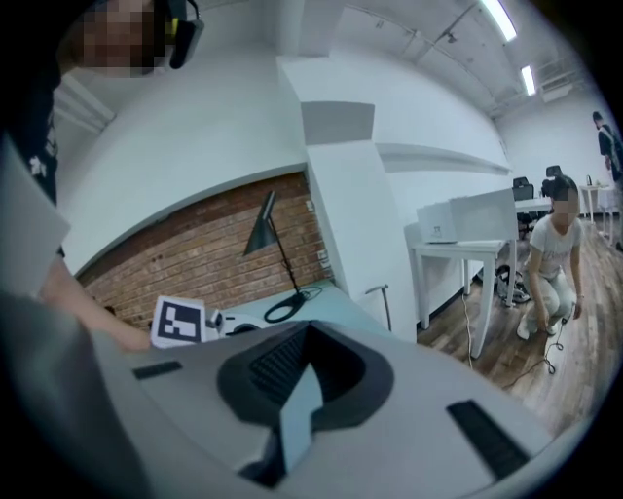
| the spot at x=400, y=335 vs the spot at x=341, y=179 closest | spot at x=341, y=179 |
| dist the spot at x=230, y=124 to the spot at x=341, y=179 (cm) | 70.0 |
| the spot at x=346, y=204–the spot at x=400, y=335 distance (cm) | 86.6 |
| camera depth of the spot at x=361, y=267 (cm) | 69.9 |
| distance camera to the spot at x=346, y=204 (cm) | 67.5 |
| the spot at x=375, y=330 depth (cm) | 31.8 |
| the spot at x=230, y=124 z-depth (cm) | 59.3 |
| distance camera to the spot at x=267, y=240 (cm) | 52.3 |
